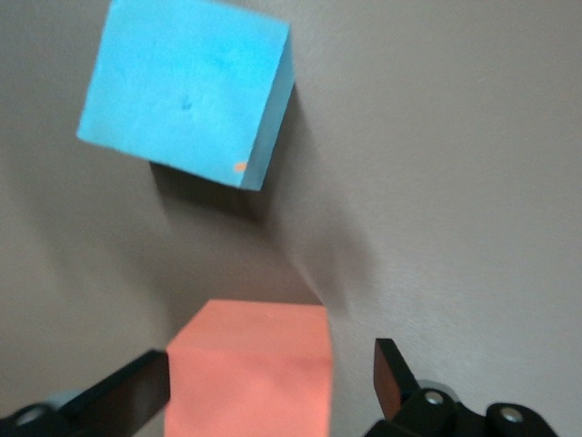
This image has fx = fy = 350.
the orange block seen at [247, 368] camera depth - 12.8 cm
pixel [525, 14] depth - 16.8 cm
depth of pixel [59, 335] - 18.8 cm
distance from pixel [155, 96] to the orange block seen at [247, 368] - 10.1 cm
